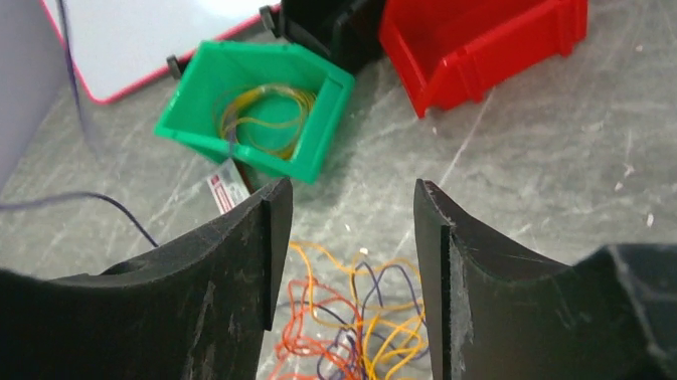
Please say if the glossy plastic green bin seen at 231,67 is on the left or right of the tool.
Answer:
My answer: left.
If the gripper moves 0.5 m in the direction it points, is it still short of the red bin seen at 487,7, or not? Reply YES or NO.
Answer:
NO.
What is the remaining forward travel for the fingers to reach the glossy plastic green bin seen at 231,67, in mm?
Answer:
305 mm.
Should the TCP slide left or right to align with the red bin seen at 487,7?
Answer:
Right.
